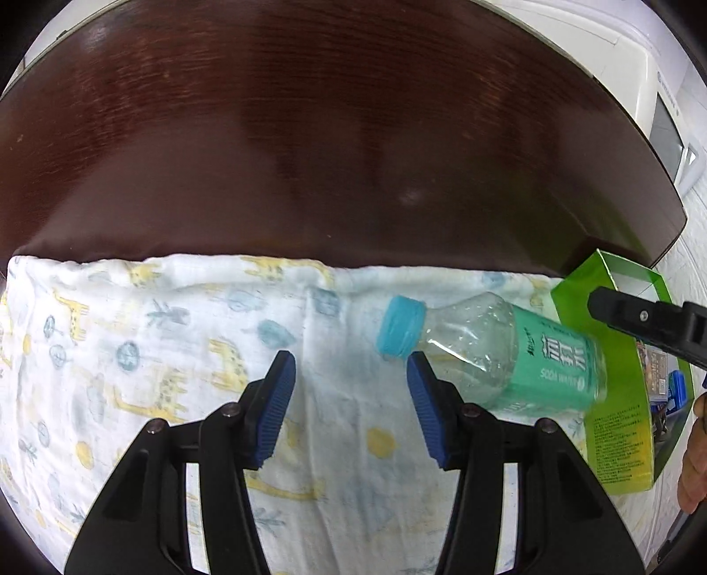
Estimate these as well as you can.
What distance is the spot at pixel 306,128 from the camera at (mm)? Roughly 85 millimetres from the viewpoint.
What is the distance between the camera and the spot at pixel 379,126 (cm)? 8.7 centimetres.
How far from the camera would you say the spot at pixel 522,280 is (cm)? 17.7 centimetres from the camera.
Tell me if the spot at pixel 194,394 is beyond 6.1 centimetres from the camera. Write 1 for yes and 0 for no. 1
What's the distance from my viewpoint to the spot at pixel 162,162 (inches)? About 3.3 inches from the camera.
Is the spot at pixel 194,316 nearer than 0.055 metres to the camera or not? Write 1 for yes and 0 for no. 0
